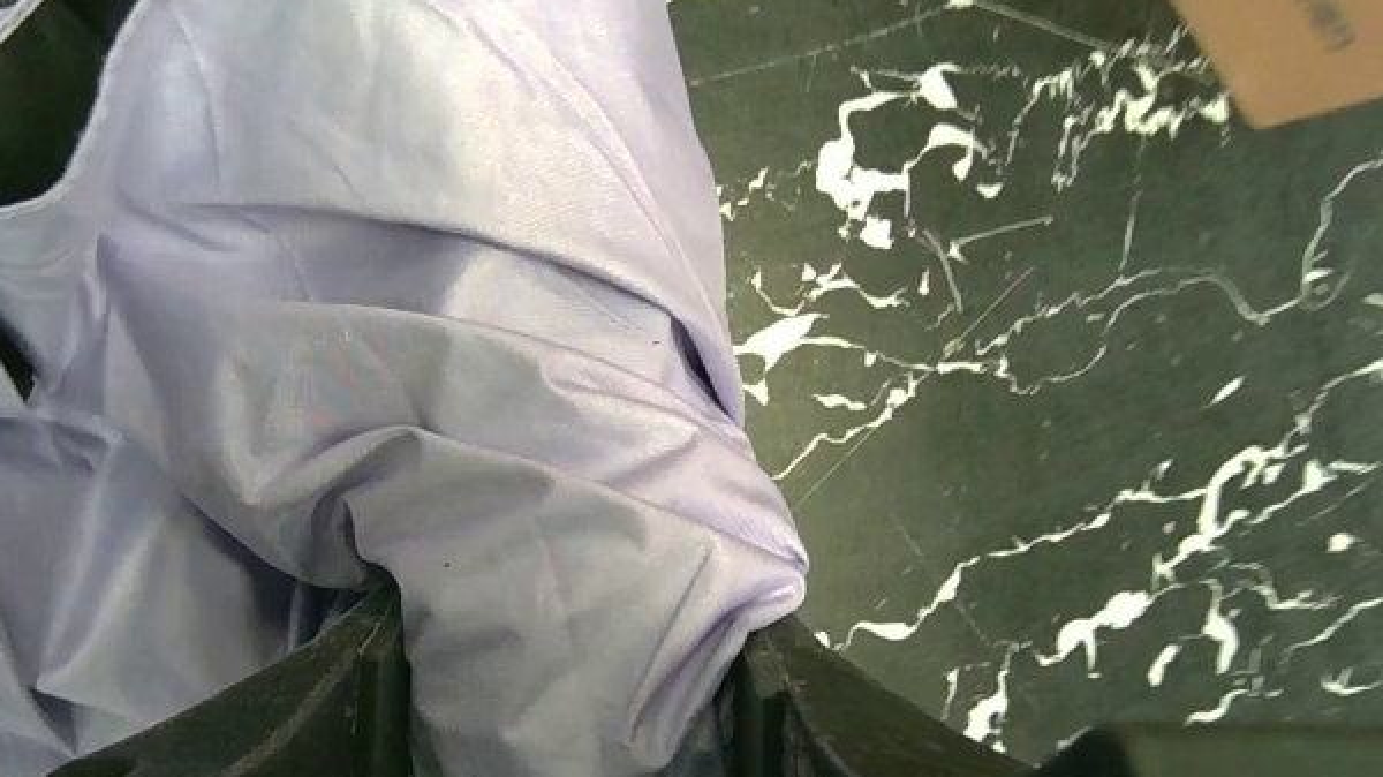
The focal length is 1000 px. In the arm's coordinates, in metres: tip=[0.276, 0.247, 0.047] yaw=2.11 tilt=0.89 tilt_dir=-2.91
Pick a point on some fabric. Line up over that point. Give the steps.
Fabric: pixel (176, 335)
Going straight down, the gripper lands at: (576, 589)
Offset right in the image ≈ -0.054 m
Offset up in the image ≈ 0.035 m
Image right, in the arm's axes = (cos(yaw), sin(yaw)) = (cos(2.11), sin(2.11)) = (-0.513, 0.858)
Image up, in the arm's axes = (-sin(yaw), cos(yaw)) = (-0.858, -0.513)
Move = offset right × image right + offset up × image up = -0.054 × (-0.513, 0.858) + 0.035 × (-0.858, -0.513) = (-0.002, -0.064) m
Target = tip + move = (0.276, 0.247) + (-0.002, -0.064) = (0.274, 0.183) m
Distance to move = √((-0.002)² + (-0.064)²) = 0.064 m
Lined up before the move (within 0.02 m)? 0.064 ≥ 0.02, so no
